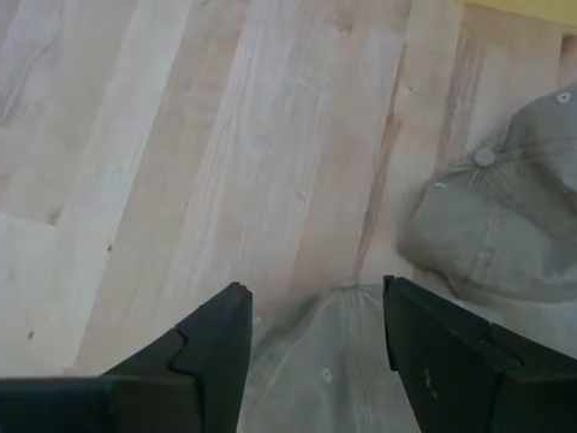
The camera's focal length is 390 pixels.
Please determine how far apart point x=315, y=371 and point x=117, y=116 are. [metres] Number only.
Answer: 0.249
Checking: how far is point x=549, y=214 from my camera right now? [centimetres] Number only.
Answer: 30.3
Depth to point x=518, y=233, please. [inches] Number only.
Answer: 10.6
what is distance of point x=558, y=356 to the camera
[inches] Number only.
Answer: 2.5
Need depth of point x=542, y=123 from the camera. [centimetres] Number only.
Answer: 30.0
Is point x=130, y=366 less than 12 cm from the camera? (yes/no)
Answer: yes
